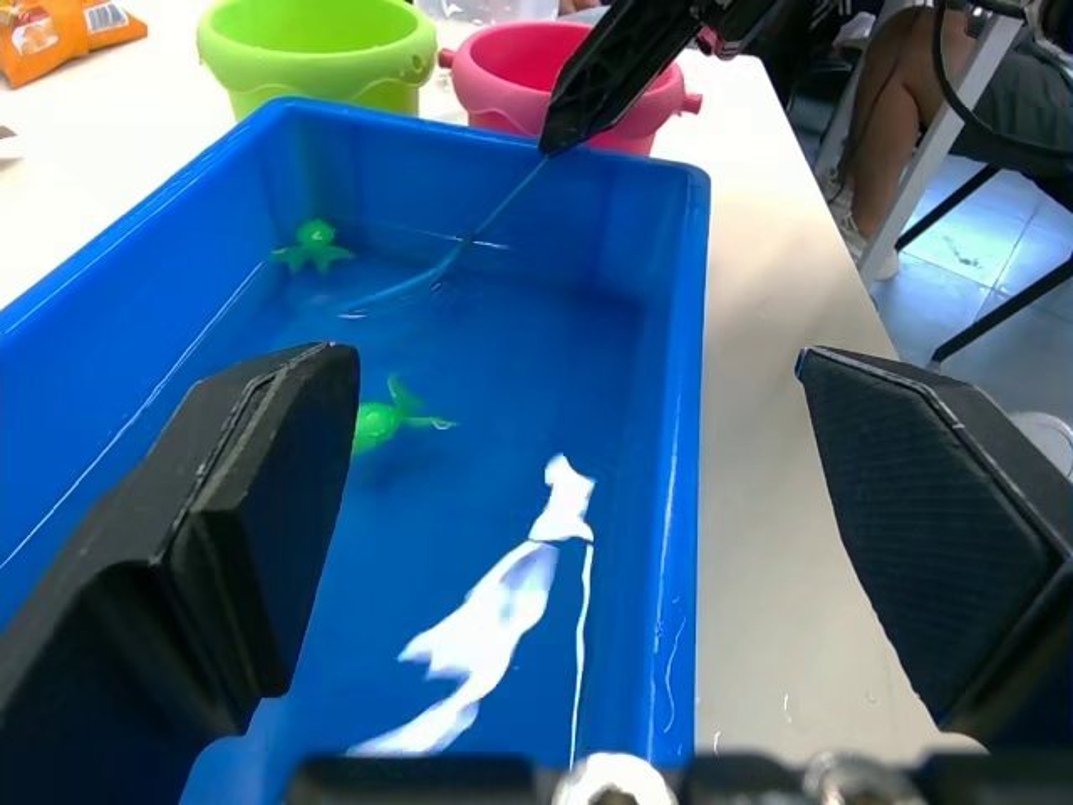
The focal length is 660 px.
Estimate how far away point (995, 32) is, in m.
1.014
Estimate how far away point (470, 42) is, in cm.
31.6
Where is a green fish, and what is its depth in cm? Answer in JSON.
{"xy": [314, 247], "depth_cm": 29.5}
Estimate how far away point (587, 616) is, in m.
0.189
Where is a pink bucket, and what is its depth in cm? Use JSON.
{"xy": [508, 54], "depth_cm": 34.1}
